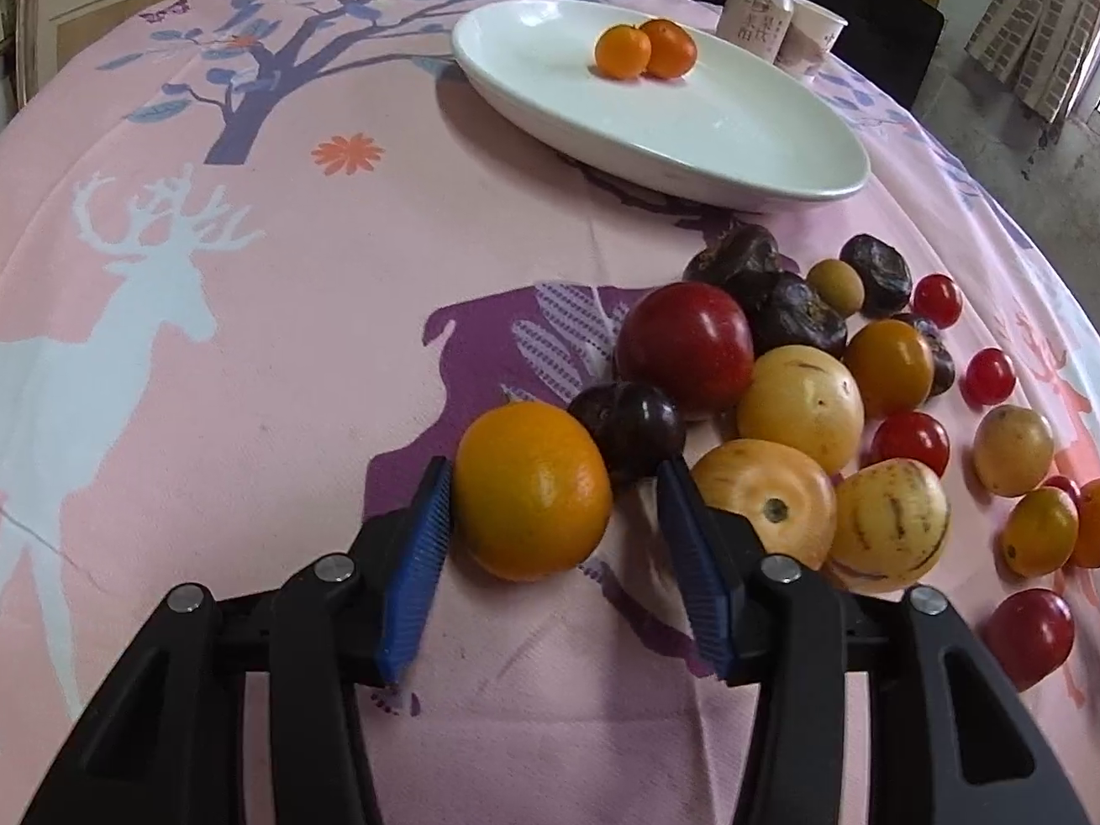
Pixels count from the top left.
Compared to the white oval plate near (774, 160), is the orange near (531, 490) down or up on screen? down
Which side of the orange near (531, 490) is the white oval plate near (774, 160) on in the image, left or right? right
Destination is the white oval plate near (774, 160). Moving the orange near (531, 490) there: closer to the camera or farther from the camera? farther
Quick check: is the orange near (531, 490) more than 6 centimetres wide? No
